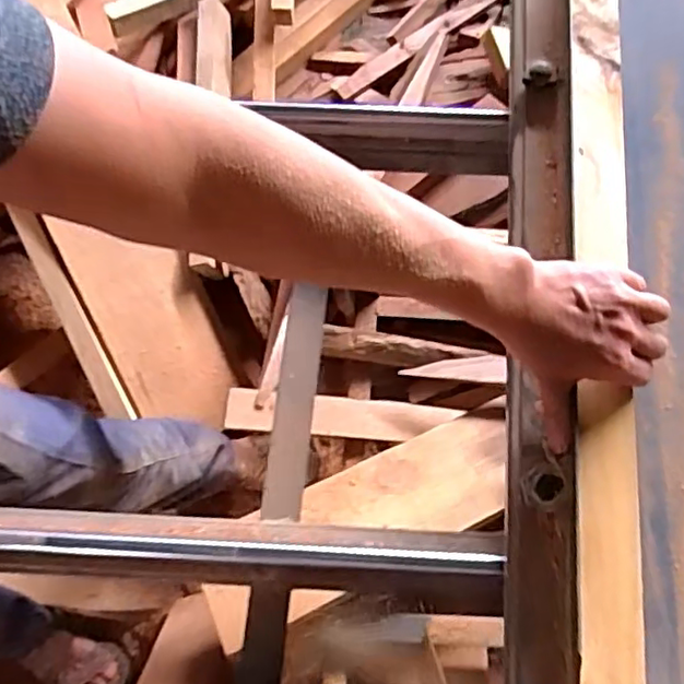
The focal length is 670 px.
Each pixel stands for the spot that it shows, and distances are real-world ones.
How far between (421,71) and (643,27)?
0.820 meters

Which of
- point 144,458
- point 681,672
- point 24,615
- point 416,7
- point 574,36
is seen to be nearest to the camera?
point 681,672

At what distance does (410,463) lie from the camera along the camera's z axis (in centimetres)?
105.9

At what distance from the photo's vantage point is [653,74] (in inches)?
22.85

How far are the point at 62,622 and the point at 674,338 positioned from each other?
41.67 inches

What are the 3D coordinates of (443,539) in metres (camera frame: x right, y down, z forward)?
(0.093, 0.171, 0.572)

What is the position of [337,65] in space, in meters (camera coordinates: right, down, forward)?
(0.004, -0.615, 1.491)

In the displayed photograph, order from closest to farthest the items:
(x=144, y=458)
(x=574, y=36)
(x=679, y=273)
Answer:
(x=679, y=273)
(x=574, y=36)
(x=144, y=458)

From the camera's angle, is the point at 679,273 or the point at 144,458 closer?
the point at 679,273

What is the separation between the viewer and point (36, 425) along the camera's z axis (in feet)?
2.210

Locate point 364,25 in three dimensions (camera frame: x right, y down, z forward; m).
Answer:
(0.065, -0.715, 1.511)

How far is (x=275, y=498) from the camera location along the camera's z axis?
657 millimetres

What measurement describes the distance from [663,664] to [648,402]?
190mm

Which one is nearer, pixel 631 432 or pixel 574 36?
pixel 631 432

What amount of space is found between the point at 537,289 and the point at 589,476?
0.488ft

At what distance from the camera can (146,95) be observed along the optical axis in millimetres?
283

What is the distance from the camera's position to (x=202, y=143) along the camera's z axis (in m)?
0.301

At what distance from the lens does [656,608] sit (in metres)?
0.464

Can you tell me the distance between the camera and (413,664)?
0.961 m

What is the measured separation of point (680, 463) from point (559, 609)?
14.7 centimetres

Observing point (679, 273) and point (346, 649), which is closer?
point (679, 273)

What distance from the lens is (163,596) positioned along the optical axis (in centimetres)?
116.5

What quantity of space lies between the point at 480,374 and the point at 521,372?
1.876 feet
